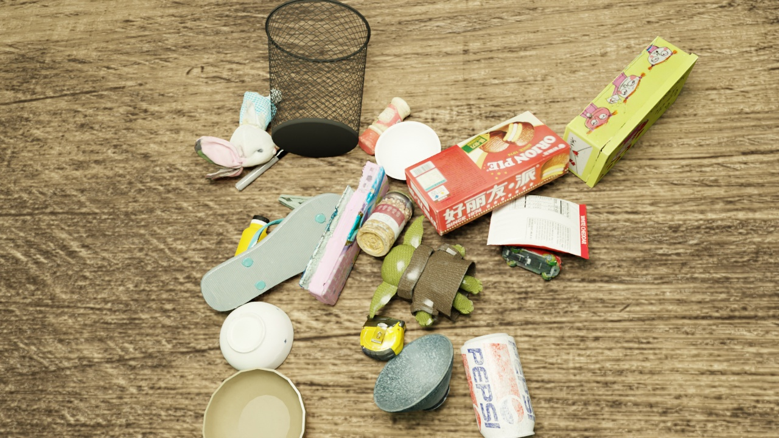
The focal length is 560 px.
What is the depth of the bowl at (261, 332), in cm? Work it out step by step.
Edges: (219, 336), (293, 336)
True size across the view ≈ 11.5 cm
Size in pixels = 293 - 219 = 74 px
Distance from the camera = focal length * true size / size in pixels = 560 * 11.5 / 74 = 87.0 cm
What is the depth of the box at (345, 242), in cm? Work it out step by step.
Edges: (377, 165), (316, 299)
True size across the view ≈ 23.4 cm
Size in pixels = sqrt((377 - 316)^2 + (299 - 165)^2) = 147 px
Distance from the camera = focal length * true size / size in pixels = 560 * 23.4 / 147 = 89.1 cm
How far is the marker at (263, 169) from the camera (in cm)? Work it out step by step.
Edges: (236, 189), (284, 150)
True size across the view ≈ 11.0 cm
Size in pixels = sqrt((284 - 236)^2 + (189 - 150)^2) = 62 px
Distance from the camera = focal length * true size / size in pixels = 560 * 11.0 / 62 = 99.4 cm
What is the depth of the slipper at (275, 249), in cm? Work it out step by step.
Edges: (202, 296), (340, 197)
True size across the view ≈ 27.4 cm
Size in pixels = sqrt((340 - 202)^2 + (296 - 197)^2) = 170 px
Distance from the camera = focal length * true size / size in pixels = 560 * 27.4 / 170 = 90.3 cm
